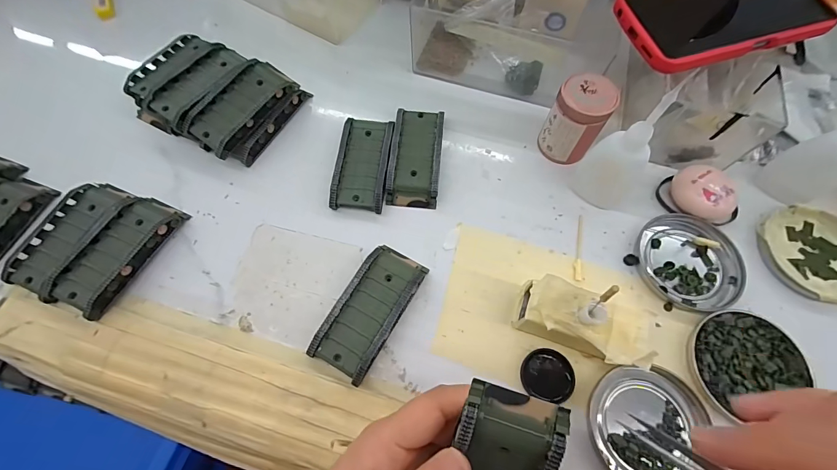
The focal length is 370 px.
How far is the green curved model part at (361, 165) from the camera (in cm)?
32.5
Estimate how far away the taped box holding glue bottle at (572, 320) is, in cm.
26.0
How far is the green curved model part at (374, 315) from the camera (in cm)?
27.4
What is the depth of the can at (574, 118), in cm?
31.7
